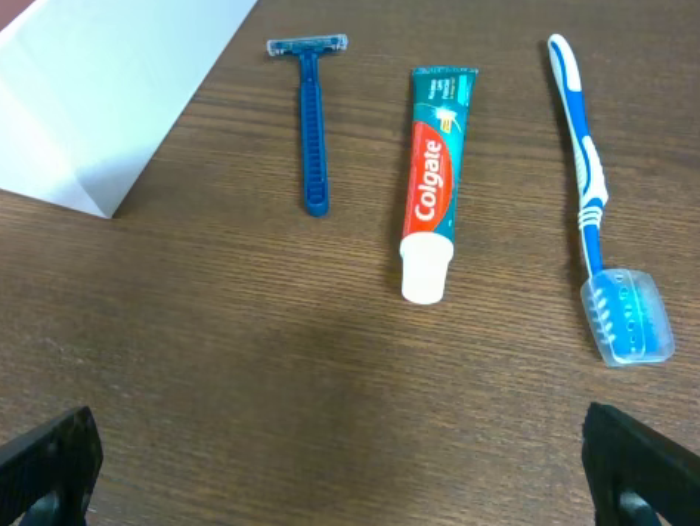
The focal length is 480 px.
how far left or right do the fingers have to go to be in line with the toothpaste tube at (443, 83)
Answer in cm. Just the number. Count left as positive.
-5.9
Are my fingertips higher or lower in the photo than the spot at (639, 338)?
lower
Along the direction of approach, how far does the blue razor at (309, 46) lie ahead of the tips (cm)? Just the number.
23.4
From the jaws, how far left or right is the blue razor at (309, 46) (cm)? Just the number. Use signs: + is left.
1.3
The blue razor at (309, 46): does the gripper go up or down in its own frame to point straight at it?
up
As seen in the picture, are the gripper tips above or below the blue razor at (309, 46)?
below
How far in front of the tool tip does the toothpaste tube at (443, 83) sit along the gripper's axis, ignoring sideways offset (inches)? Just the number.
7.6
